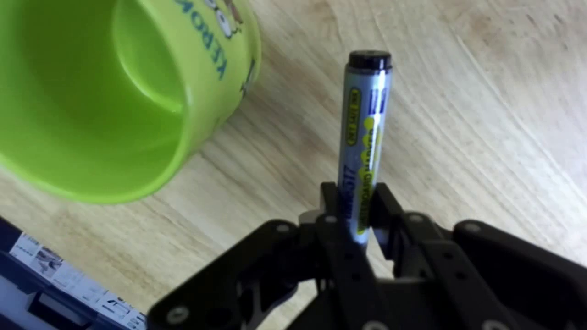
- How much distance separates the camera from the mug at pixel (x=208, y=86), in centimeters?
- roughly 10.5 cm
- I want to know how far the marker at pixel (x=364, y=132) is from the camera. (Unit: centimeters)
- roughly 14.0 cm
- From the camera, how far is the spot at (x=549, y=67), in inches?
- roughly 6.5 in
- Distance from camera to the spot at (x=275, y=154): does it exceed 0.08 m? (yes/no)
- yes
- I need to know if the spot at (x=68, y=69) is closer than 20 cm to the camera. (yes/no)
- yes
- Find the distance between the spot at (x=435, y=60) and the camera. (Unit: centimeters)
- roughly 17.0 cm
